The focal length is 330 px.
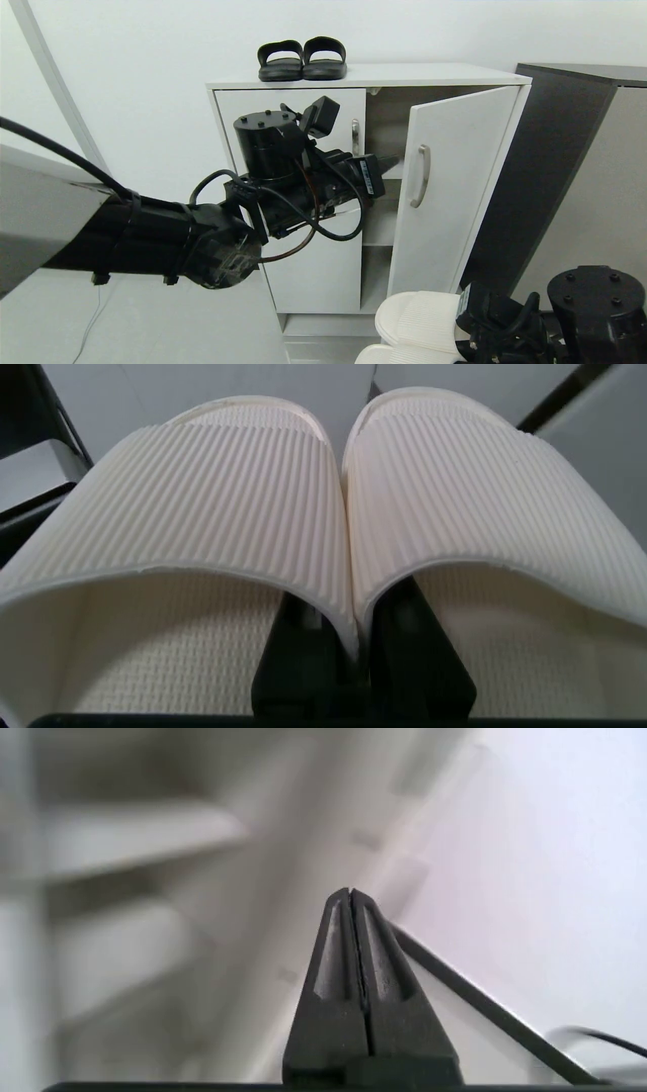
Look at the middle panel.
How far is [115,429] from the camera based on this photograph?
0.764 metres

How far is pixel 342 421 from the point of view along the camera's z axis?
2.436 feet
